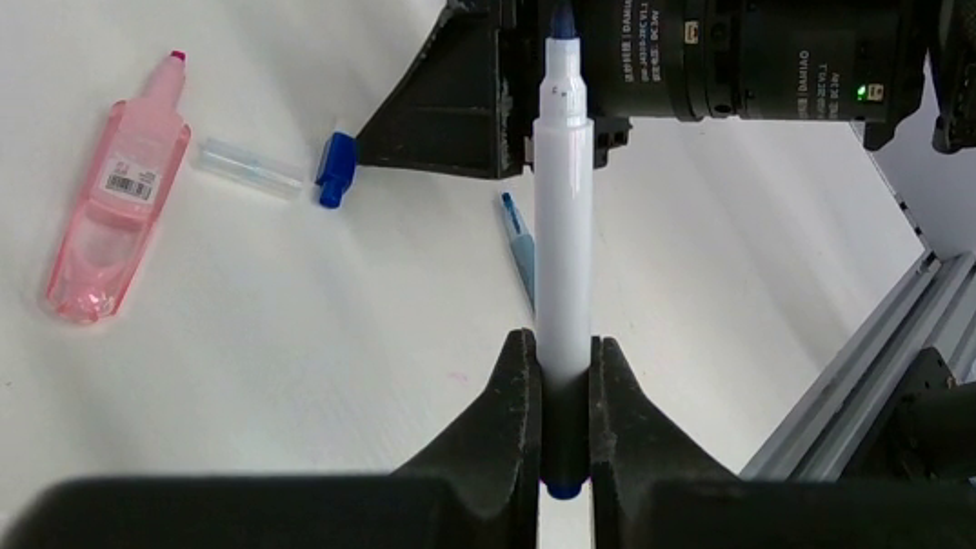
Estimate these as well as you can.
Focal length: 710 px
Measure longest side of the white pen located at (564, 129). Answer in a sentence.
Based on the photo, the length of the white pen located at (564, 129) is estimated at 81 millimeters.

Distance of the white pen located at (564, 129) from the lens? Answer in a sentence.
From the lens, the white pen located at (564, 129) is about 102 millimeters away.

